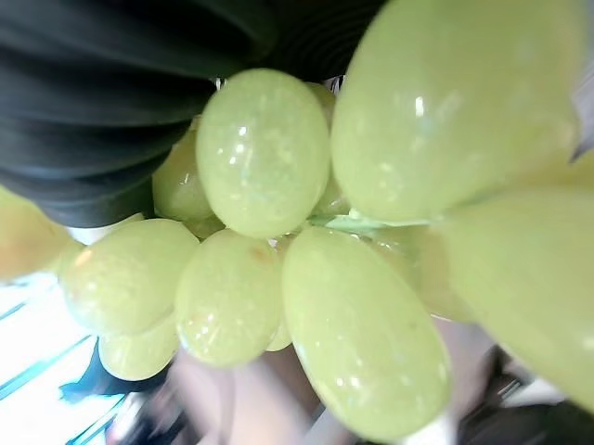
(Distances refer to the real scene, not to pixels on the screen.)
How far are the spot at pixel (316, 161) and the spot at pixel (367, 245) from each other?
2 cm
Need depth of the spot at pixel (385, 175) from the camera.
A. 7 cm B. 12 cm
A
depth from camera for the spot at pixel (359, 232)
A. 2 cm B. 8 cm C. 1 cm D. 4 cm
B
